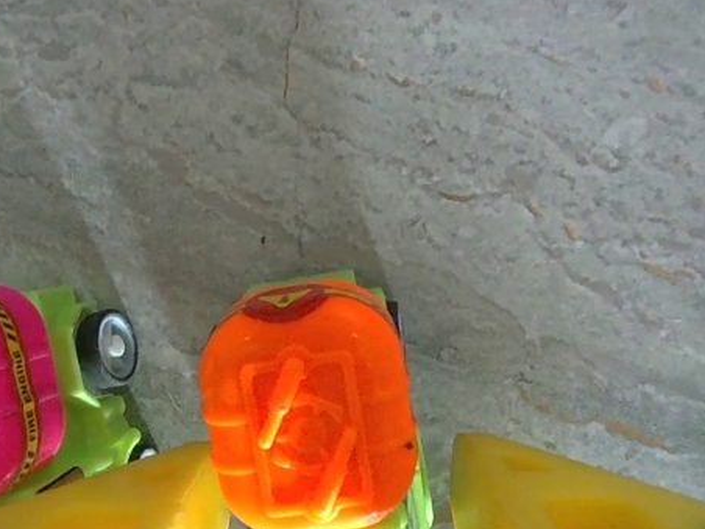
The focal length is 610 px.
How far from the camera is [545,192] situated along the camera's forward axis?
0.324 feet

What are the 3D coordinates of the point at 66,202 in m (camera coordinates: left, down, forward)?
(0.050, -0.011, 0.105)

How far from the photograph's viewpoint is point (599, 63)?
0.095 m

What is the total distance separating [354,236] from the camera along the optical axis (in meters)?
0.102

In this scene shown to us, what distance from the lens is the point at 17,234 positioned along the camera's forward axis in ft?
0.350

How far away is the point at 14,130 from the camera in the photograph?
104 millimetres

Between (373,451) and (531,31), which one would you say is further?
(531,31)

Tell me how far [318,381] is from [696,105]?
7.4cm

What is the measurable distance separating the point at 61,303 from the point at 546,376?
8.2 centimetres

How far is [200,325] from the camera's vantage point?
0.350 feet

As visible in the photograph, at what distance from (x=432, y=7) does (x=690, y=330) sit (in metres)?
0.067

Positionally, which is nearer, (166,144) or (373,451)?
(373,451)

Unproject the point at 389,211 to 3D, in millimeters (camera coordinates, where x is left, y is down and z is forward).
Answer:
(-6, -9, 101)

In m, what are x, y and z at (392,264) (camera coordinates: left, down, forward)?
(-0.007, 0.000, 0.103)

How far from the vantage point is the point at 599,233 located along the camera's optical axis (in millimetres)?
99

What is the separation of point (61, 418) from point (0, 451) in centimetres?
1.1

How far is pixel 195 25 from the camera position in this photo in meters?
0.099

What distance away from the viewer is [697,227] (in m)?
0.098

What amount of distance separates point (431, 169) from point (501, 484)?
0.049 metres
